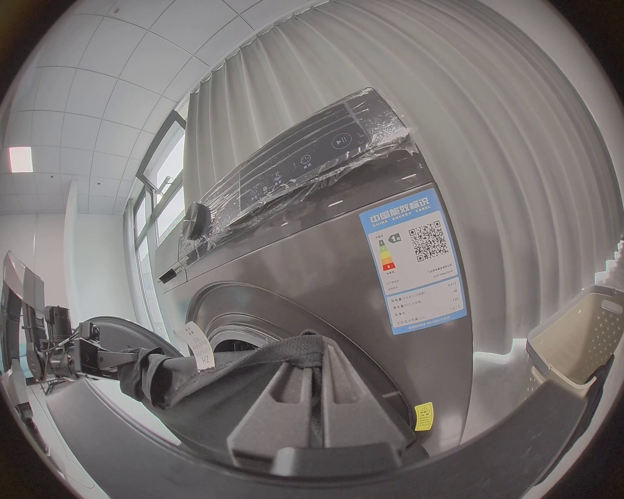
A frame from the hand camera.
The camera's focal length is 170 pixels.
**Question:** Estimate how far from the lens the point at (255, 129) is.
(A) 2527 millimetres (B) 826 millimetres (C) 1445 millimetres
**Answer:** (B)

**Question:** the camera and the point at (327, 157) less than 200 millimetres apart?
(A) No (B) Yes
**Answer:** (B)

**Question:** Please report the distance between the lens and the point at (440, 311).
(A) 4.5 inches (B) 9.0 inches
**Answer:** (A)

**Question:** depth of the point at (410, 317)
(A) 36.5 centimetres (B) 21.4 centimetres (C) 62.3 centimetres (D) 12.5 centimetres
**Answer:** (D)

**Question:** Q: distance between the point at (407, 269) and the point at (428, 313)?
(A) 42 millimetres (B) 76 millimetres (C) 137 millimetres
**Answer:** (A)

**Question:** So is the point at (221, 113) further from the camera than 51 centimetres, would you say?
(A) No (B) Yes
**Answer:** (B)

